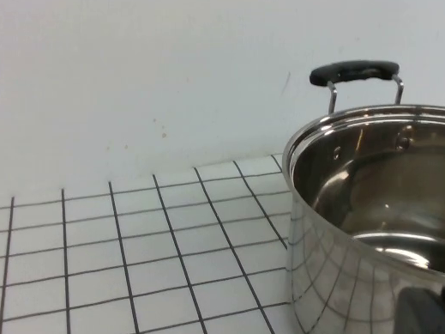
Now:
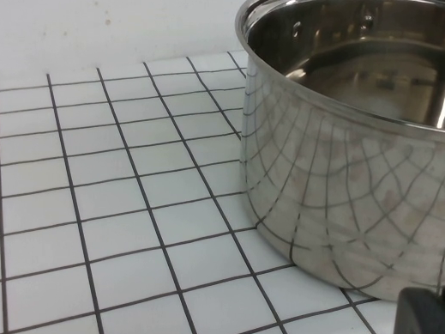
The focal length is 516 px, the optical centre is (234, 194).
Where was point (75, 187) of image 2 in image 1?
[133, 297]
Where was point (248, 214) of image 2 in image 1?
[294, 327]
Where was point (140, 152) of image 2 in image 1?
[192, 260]
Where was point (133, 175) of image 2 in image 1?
[186, 284]
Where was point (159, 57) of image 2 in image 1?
[209, 162]
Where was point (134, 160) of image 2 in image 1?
[186, 269]
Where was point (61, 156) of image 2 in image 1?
[121, 265]
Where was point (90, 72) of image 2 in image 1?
[147, 179]
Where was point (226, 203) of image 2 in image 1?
[273, 315]
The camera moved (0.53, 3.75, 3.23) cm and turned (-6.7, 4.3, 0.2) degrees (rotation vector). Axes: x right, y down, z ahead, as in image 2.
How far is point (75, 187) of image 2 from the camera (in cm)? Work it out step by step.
In image 1: (133, 297)
Lens distortion: small
Without the rotation = (133, 297) rotated by (6.7, -4.3, -0.2) degrees = (94, 237)
Shift in y = 237 − 187 = 50 px
Pixels from centre = 237 − 194 = 43 px
Depth = (focal length × move down − pixels from centre × move ahead) ÷ shift = (516 × 3.75 − 43 × 3.23) ÷ 50 = (1935 − 138.89) ÷ 50 = 1796.11 ÷ 50 = 35.9 cm
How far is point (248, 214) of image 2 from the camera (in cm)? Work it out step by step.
In image 1: (294, 327)
Lens distortion: small
Without the rotation = (294, 327) rotated by (6.7, -4.3, -0.2) degrees = (254, 264)
Shift in y = 264 − 214 = 50 px
Pixels from centre = 264 − 194 = 70 px
Depth = (focal length × move down − pixels from centre × move ahead) ÷ shift = (516 × 3.75 − 70 × 3.23) ÷ 50 = (1935 − 226.1) ÷ 50 = 1708.9 ÷ 50 = 34.2 cm
